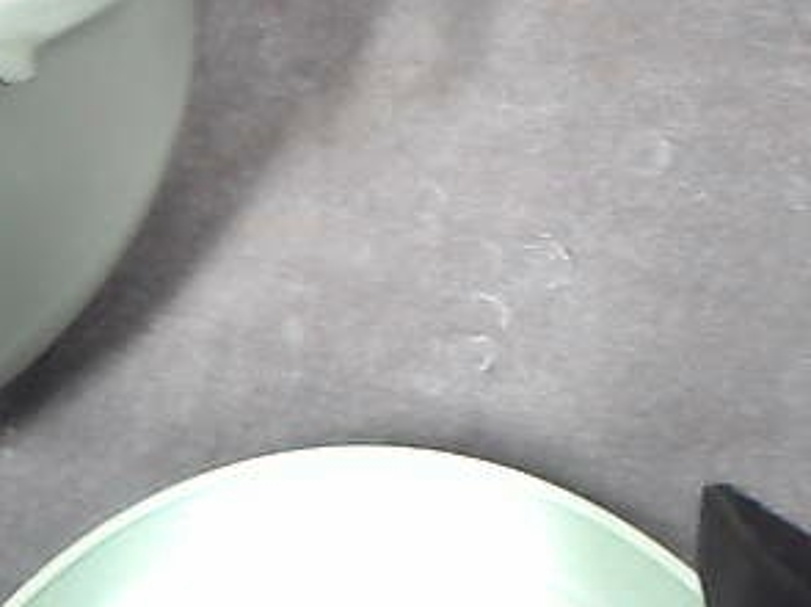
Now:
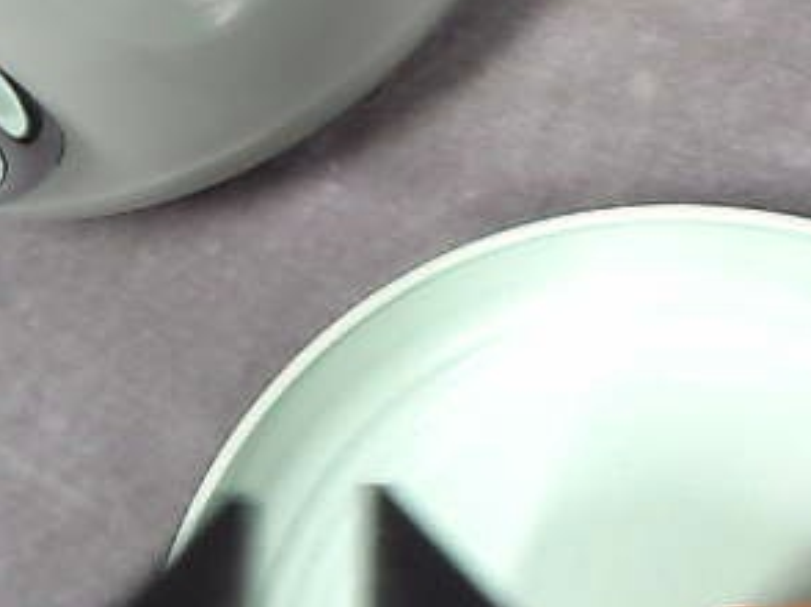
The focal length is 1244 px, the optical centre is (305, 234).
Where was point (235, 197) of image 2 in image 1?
out of view
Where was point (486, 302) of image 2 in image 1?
[160, 558]
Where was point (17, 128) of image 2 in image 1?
out of view
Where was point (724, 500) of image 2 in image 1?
out of view
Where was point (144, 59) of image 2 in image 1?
out of view
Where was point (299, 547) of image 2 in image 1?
out of view
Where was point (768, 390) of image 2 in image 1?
out of view
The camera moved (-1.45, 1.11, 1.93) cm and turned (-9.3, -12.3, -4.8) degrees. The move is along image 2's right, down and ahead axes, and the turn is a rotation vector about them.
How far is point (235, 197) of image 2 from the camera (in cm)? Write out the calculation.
In image 1: out of view, so can't triangulate
Depth by eye ≈ 32.3 cm
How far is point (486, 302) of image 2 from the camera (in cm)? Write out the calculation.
In image 1: (160, 558)
Lens distortion: small
With the camera's turn undone = (160, 558) rotated by (9.3, 12.3, 4.8) degrees = (411, 346)
Disparity in x = 411 - 486 = -75 px
Pixels from centre = 411 - 305 = 106 px
Depth = (focal length · move right - pixels from centre · move ahead) / disparity = (1244 · (-1.45) - 106 · 1.93) / (-75) = (-1803.8 - 204.58) / (-75) = -2008.38 / (-75) = 26.8 cm
